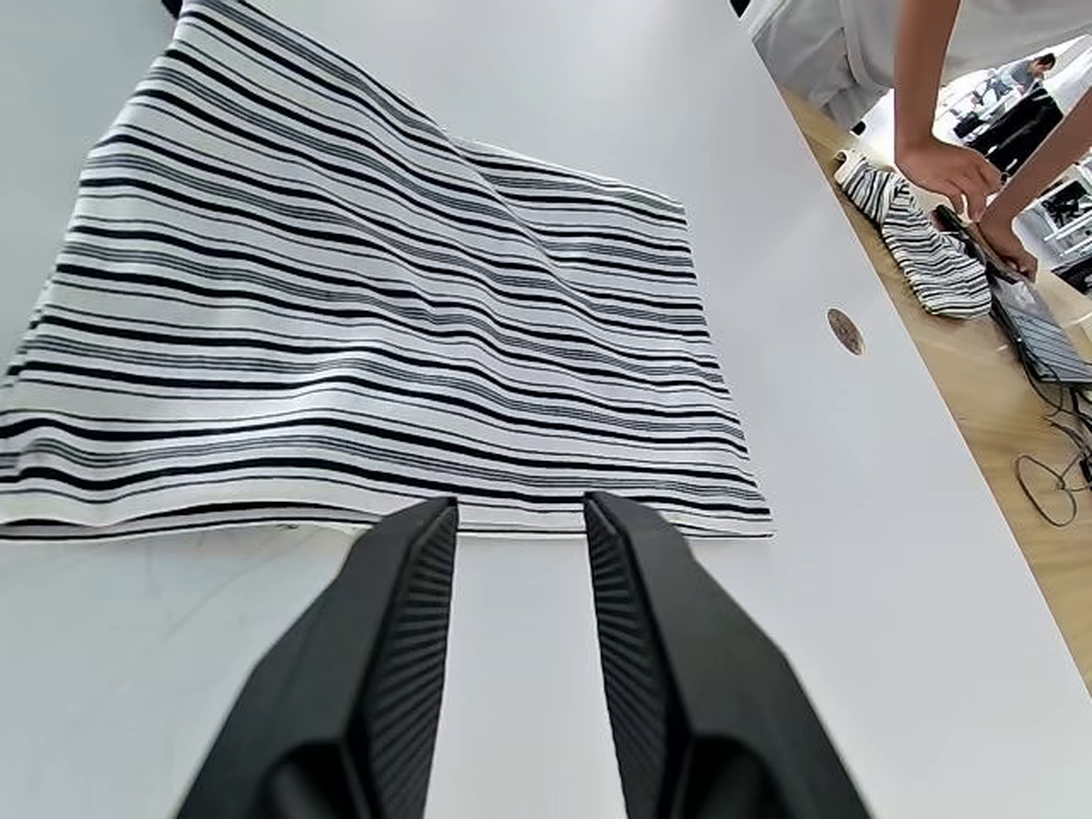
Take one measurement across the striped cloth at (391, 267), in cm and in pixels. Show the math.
Real size ≈ 29.3 cm
Endpoints: (56, 268), (691, 267)
Size in the image = √((691 − 56)² + (268 − 267)²) = 635 px
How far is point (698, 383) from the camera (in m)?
0.28
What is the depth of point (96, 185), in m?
0.16
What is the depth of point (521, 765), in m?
0.16
